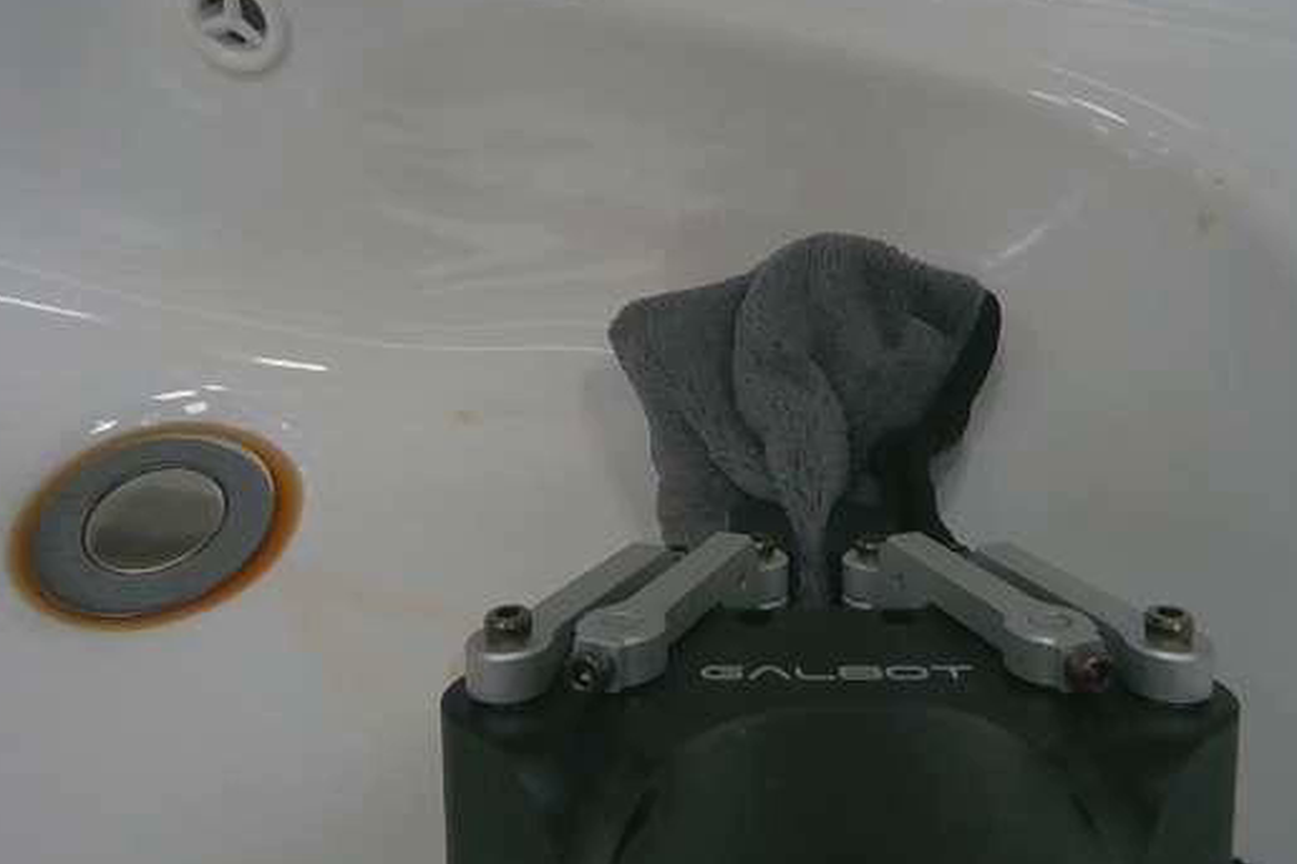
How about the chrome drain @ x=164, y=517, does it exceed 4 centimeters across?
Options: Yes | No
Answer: Yes
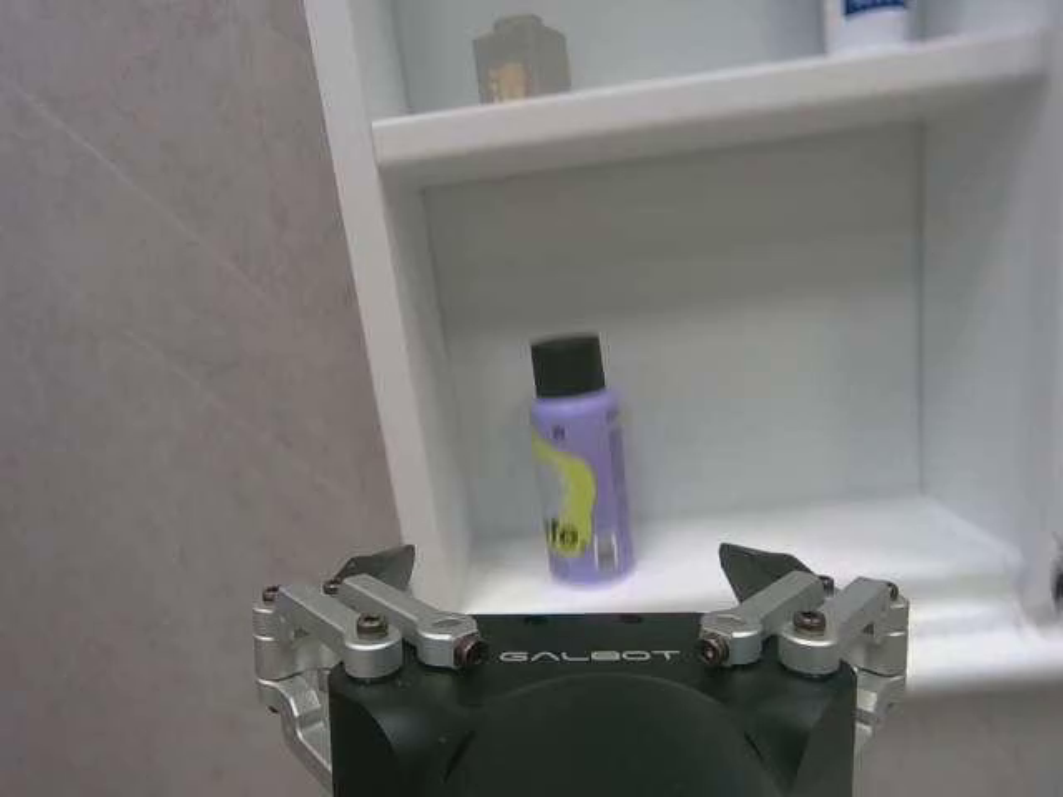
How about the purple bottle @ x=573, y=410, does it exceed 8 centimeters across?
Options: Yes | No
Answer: No
